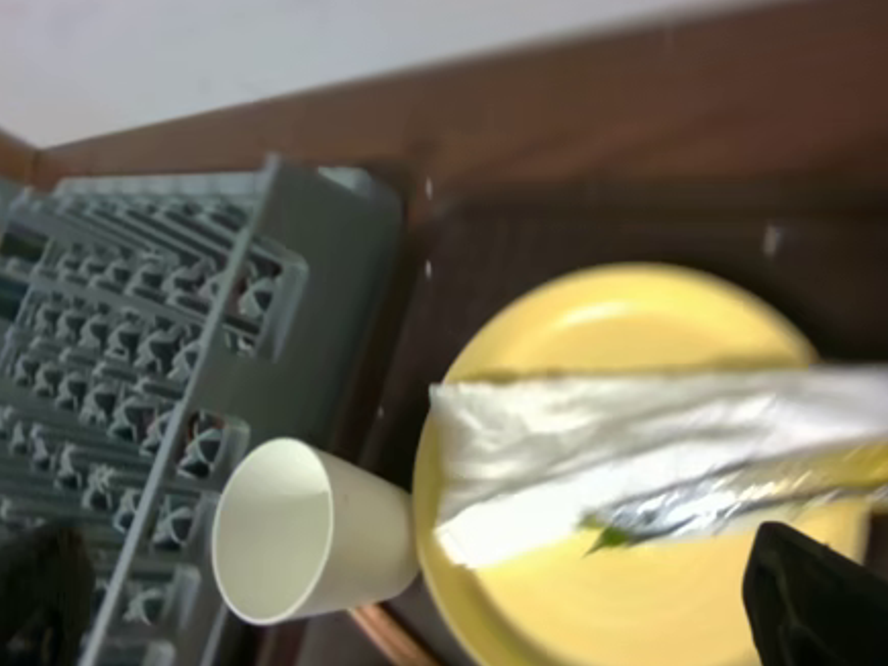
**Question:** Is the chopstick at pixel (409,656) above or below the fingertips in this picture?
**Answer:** In the picture, the chopstick at pixel (409,656) is below the fingertips.

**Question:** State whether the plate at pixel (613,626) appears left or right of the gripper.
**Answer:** Right, no doubt.

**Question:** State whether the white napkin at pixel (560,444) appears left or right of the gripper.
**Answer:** Right, no doubt.

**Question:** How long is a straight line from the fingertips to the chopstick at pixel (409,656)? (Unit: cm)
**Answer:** The fingertips are 25.0 cm from the chopstick at pixel (409,656).

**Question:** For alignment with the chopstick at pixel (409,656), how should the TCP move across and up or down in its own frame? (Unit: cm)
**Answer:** The sideways and vertical offset from the gripper's axis to the chopstick at pixel (409,656) is 0.2 cm left and 19.9 cm down.

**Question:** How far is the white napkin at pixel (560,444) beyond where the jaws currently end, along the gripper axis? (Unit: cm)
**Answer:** Approximately 17.5 cm.

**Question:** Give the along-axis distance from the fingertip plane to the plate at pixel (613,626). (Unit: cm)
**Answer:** That'd be 12.4 cm.

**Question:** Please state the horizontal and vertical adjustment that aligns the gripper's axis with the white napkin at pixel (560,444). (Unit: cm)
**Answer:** In the gripper frame, pointing the fingers straight at the white napkin at pixel (560,444) calls for a shift of 6.5 cm right and 9.4 cm down.

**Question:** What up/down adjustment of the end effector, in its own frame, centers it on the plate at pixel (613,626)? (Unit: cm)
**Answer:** The gripper's vertical error to the plate at pixel (613,626), expressed in its own frame, is 14.8 cm down.

